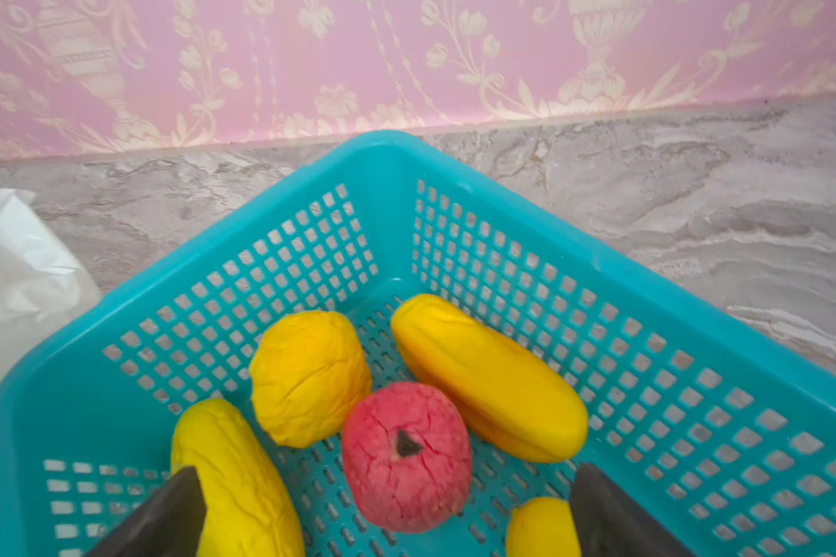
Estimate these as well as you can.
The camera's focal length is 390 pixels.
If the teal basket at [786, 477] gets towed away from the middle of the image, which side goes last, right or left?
left
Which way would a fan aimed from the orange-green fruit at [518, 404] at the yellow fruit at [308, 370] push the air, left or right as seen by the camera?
left
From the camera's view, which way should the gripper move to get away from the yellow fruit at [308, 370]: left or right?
right
